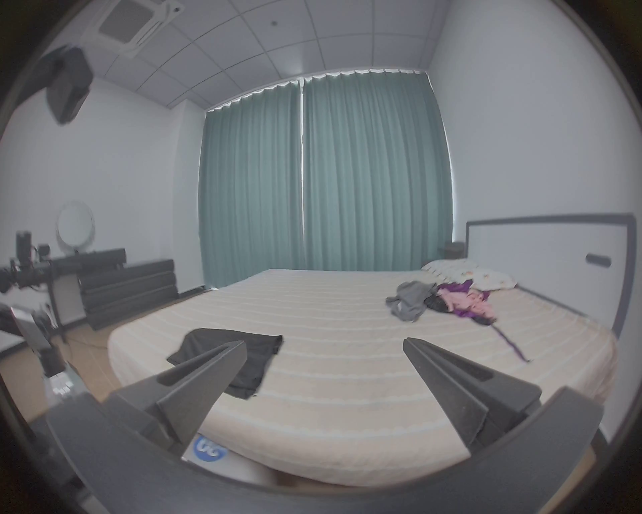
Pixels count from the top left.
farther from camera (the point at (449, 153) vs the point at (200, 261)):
the point at (200, 261)
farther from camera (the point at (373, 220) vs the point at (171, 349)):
the point at (373, 220)
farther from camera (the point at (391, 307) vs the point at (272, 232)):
the point at (272, 232)
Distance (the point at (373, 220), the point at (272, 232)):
118 cm
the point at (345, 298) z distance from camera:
90 cm
